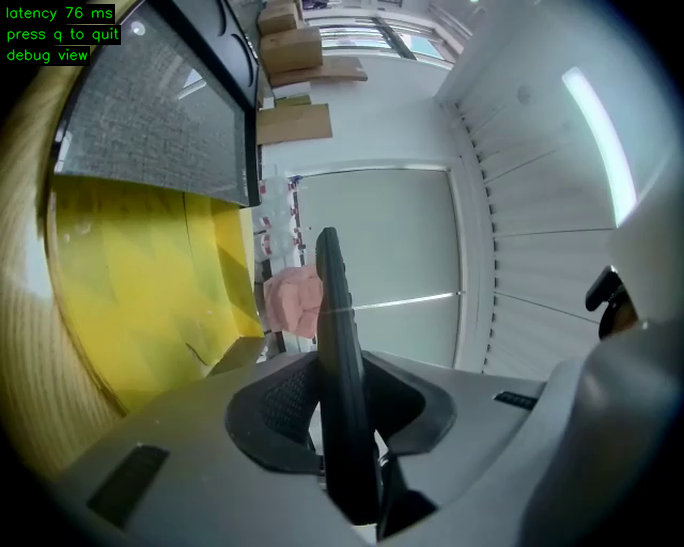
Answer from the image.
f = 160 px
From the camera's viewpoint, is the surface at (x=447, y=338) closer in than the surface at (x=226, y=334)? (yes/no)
No.
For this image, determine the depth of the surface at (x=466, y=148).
Approximately 4.8 ft.
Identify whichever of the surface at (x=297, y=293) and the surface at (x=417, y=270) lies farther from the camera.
The surface at (x=417, y=270).
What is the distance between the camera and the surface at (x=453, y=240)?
Approximately 6.0 ft.
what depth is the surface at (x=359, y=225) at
Approximately 6.0 ft.
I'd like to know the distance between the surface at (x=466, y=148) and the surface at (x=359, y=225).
Approximately 6.0 ft.
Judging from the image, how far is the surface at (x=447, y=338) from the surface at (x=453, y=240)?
Approximately 4.4 ft.
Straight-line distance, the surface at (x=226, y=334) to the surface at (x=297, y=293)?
Approximately 4.2 ft.
